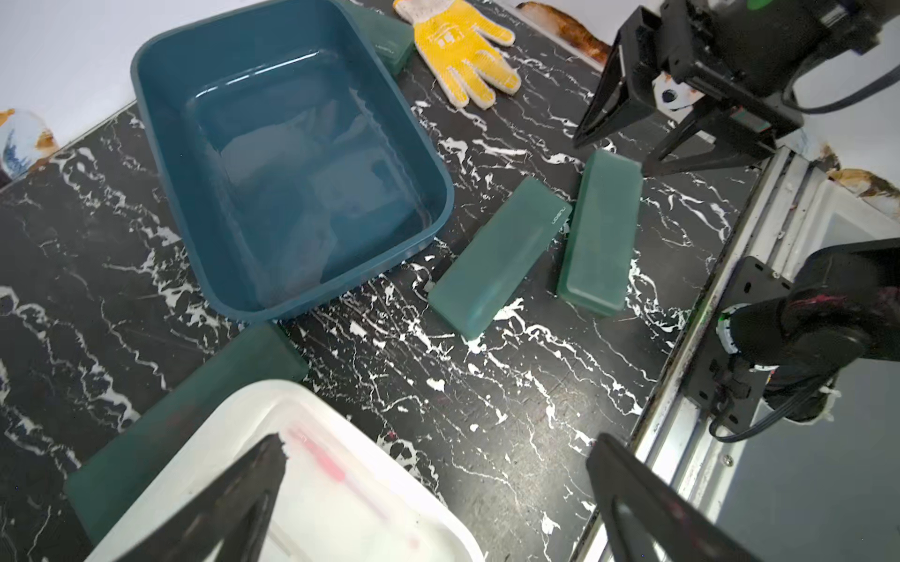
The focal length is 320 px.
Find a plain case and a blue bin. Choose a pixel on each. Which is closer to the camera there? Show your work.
Plain case: pixel (598, 228), depth ≈ 37.2 cm
Blue bin: pixel (273, 82), depth ≈ 42.4 cm
Depths: 37.2 < 42.4
Closer to the camera: plain case
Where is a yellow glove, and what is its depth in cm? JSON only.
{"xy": [458, 53], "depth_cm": 46.7}
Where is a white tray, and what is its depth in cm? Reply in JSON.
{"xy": [351, 511], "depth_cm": 27.5}
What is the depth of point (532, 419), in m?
0.325
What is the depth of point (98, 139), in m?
0.393
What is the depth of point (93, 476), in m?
0.267
